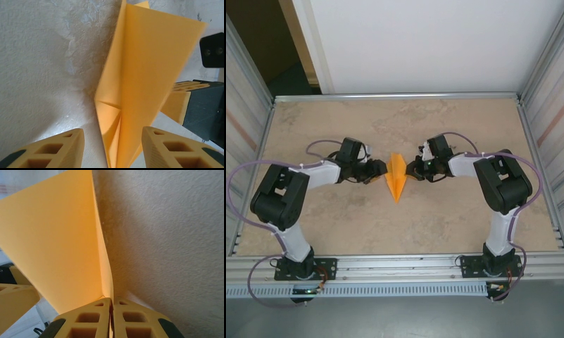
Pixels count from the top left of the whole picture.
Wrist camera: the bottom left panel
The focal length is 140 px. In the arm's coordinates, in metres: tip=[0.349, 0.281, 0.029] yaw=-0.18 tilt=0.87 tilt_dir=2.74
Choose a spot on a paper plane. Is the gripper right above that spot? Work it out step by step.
Paper plane: pixel (59, 247)
Where the gripper would land: (129, 293)
Offset right in the image ≈ -0.053 m
Offset up in the image ≈ 0.032 m
Image right, in the arm's axes = (cos(yaw), sin(yaw)) = (cos(-0.18), sin(-0.18)) = (0.984, -0.179)
Image up, in the arm's axes = (-sin(yaw), cos(yaw)) = (0.179, 0.984)
Move = offset right × image right + offset up × image up = -0.053 × (0.984, -0.179) + 0.032 × (0.179, 0.984) = (-0.046, 0.041) m
Goal = tip + move = (0.349, 0.281) + (-0.046, 0.041) = (0.303, 0.322) m
Distance to move = √((-0.046)² + 0.041²) = 0.062 m
Lined up (within 0.02 m)? 0.062 ≥ 0.02, so no
